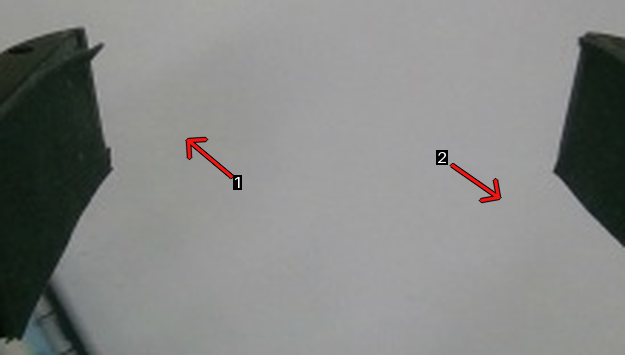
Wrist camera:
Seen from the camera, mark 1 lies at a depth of 229 millimetres.
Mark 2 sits 263 millimetres from the camera.
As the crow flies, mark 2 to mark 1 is 131 millimetres.
